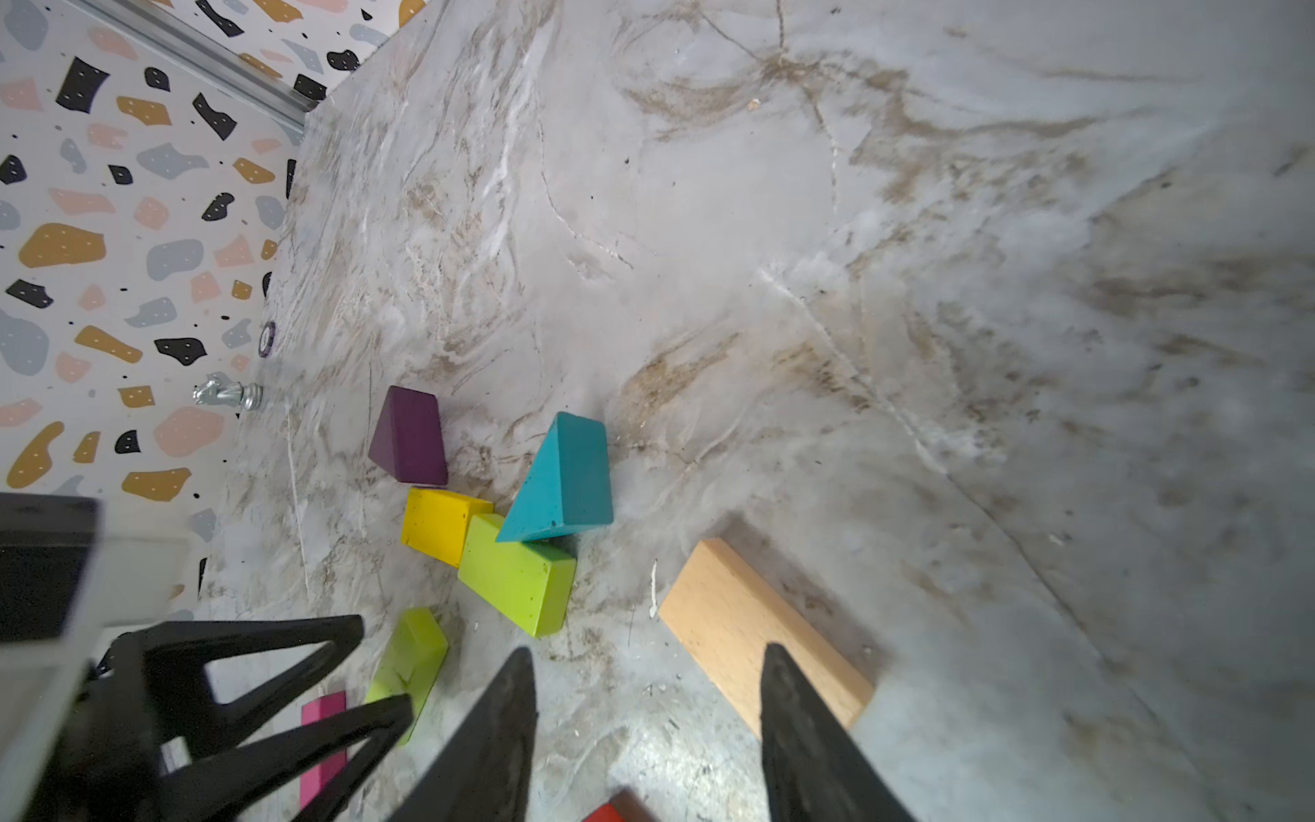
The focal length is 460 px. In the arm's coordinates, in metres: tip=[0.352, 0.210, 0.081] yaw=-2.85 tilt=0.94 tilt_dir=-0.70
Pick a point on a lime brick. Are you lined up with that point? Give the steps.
Lime brick: pixel (522, 575)
Spot straight below the gripper: (753, 637)
Error right in the image ≈ -0.102 m
Error up in the image ≈ 0.012 m
Image right, in the arm's axes = (cos(yaw), sin(yaw)) = (cos(-2.85), sin(-2.85)) = (-0.958, -0.287)
Image up, in the arm's axes = (-sin(yaw), cos(yaw)) = (0.287, -0.958)
Move = error right × image right + error up × image up = -0.102 × (-0.958, -0.287) + 0.012 × (0.287, -0.958) = (0.101, 0.018) m
Target = tip + move = (0.352, 0.210) + (0.101, 0.018) = (0.453, 0.228) m
Length of the move = √(0.101² + 0.018²) = 0.103 m
Lined up (within 0.02 m)? 0.103 ≥ 0.02, so no
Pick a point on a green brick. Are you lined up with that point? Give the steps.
Green brick: pixel (413, 657)
Spot straight below the gripper: (753, 637)
Error right in the image ≈ -0.182 m
Error up in the image ≈ -0.028 m
Image right, in the arm's axes = (cos(yaw), sin(yaw)) = (cos(-2.85), sin(-2.85)) = (-0.958, -0.287)
Image up, in the arm's axes = (-sin(yaw), cos(yaw)) = (0.287, -0.958)
Move = error right × image right + error up × image up = -0.182 × (-0.958, -0.287) + (-0.028) × (0.287, -0.958) = (0.166, 0.079) m
Target = tip + move = (0.352, 0.210) + (0.166, 0.079) = (0.518, 0.289) m
Length of the move = √(0.166² + 0.079²) = 0.184 m
Lined up (within 0.02 m)? 0.184 ≥ 0.02, so no
